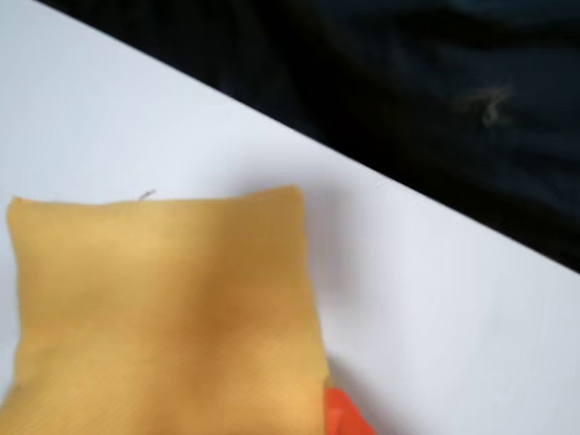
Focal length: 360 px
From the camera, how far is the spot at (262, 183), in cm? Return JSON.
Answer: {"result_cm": 14.4}
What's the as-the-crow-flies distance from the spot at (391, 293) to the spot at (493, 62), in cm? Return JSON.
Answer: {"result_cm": 16.0}
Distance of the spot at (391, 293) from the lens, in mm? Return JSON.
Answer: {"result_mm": 133}
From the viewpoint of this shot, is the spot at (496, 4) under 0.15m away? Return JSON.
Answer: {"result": false}
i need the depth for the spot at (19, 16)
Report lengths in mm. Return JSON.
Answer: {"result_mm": 162}
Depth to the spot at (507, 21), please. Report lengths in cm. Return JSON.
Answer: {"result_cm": 19.9}
